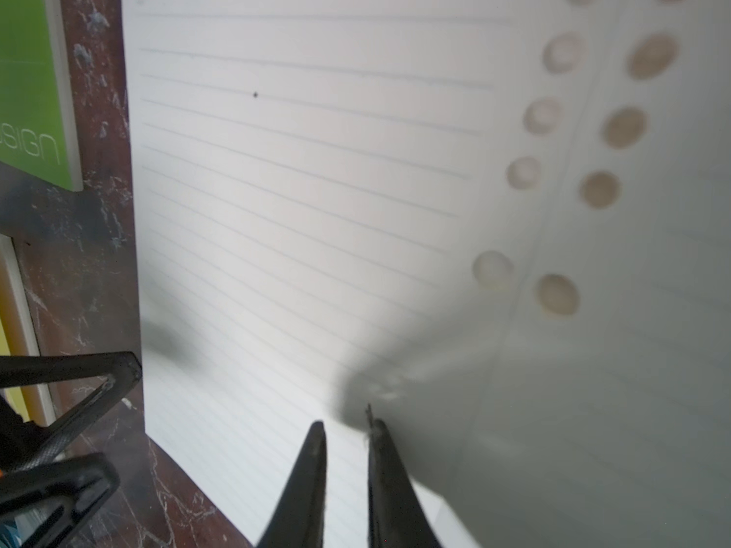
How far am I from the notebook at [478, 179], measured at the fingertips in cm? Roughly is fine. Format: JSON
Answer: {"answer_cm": 7}
